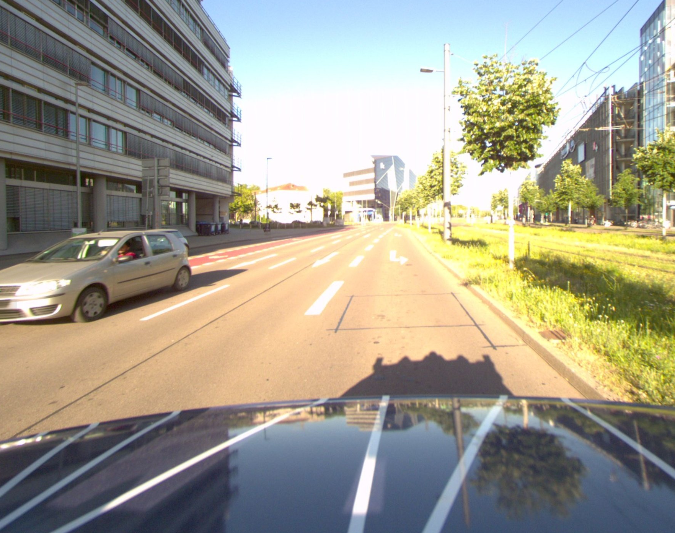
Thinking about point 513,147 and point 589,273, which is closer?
point 513,147

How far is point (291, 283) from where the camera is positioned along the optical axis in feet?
32.4

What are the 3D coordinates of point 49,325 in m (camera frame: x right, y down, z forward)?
(-4.20, 0.82, 6.03)

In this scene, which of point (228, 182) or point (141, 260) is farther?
point (228, 182)

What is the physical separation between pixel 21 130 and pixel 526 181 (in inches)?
1654

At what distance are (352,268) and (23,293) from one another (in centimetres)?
782

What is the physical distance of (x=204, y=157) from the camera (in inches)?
1387

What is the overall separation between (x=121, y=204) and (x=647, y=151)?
33.3 meters

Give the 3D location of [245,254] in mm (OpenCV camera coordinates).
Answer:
(-4503, -678, 18748)

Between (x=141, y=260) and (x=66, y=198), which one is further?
(x=66, y=198)

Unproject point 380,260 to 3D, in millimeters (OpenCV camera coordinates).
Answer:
(1811, -258, 13698)

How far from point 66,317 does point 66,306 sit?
17 cm

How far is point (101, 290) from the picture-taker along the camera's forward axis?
6.64 metres

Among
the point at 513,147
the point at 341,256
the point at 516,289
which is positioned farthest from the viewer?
the point at 341,256

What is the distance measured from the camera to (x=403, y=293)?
7.68m

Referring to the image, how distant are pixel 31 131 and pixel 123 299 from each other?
15.6m

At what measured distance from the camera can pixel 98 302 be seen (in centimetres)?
666

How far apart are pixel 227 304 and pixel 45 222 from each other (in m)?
17.5

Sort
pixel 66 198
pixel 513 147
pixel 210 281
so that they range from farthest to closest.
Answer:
pixel 66 198 > pixel 210 281 > pixel 513 147

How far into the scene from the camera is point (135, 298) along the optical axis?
747 cm

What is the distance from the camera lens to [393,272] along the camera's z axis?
10.6 m

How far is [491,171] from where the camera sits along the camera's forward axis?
8.10 metres

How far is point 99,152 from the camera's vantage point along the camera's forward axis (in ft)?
69.6
